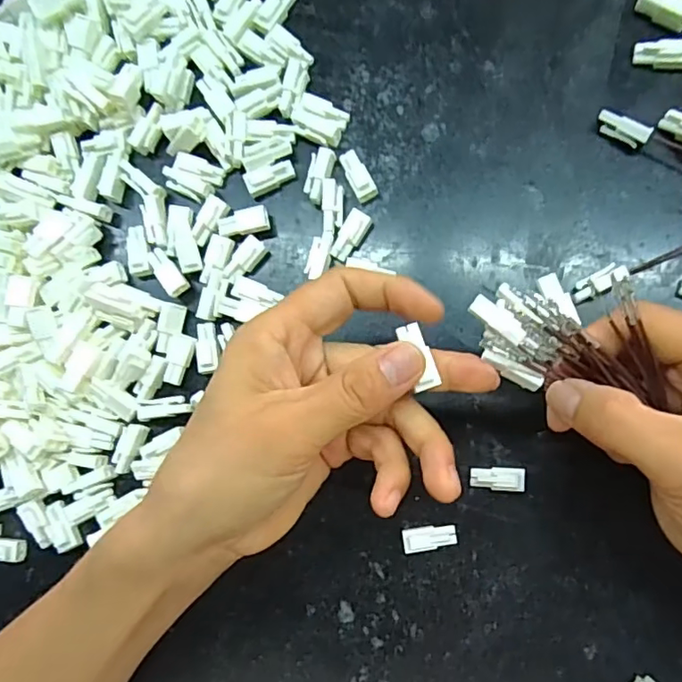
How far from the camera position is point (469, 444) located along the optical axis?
10.22 inches

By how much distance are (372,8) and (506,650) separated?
0.325 meters

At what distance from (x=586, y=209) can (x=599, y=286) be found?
0.041 m

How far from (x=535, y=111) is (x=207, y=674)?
32.1 cm

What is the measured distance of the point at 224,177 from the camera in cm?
30.5

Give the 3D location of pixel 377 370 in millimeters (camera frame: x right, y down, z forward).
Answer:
(14, 11, 196)

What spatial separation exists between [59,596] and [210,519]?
0.083 meters

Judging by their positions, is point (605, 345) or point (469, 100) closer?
point (605, 345)

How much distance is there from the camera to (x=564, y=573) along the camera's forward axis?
9.49 inches

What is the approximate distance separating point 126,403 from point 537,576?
0.216 m

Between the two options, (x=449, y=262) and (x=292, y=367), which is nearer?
(x=292, y=367)

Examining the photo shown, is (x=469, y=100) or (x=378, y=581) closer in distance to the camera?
(x=378, y=581)

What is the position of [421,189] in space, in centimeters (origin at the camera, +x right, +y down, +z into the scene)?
(4.2, -7.3, 28.6)

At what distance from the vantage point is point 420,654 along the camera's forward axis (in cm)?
24.8

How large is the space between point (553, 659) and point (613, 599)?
4.0cm

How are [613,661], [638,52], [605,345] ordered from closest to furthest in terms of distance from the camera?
[605,345] < [613,661] < [638,52]

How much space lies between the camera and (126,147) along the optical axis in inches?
12.38

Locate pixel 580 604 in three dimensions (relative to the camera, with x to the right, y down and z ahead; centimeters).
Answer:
(11.2, 12.3, 23.7)

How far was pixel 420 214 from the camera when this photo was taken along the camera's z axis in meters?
0.284

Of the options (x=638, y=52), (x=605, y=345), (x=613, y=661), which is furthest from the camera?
(x=638, y=52)

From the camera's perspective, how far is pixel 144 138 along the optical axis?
31.0cm

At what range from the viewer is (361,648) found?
25.4cm

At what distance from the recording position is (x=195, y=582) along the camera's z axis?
0.704 feet
